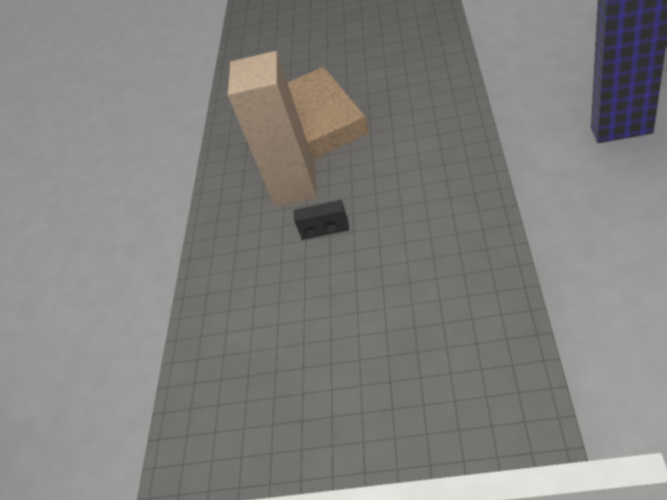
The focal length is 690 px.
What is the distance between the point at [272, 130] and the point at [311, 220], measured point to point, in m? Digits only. 0.142
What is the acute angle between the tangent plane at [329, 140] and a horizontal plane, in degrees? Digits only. 89
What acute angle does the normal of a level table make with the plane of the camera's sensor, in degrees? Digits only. 47
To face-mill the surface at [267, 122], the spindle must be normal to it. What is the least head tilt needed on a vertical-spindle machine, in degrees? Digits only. 90
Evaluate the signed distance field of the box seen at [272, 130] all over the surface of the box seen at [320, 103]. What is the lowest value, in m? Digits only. 0.008
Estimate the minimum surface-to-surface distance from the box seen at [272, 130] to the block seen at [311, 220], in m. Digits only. 0.062
